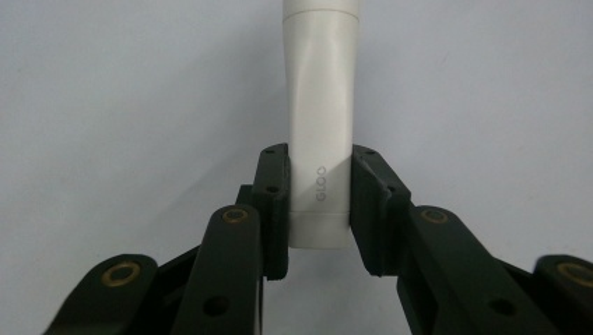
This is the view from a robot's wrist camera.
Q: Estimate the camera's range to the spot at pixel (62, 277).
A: About 12.8 cm.
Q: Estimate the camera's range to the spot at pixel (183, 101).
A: About 13.6 cm.
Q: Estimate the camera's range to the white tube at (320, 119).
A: About 9.3 cm.
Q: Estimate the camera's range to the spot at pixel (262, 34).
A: About 13.9 cm.
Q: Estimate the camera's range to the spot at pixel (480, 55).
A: About 14.0 cm.
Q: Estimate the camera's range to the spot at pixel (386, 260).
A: About 8.0 cm.
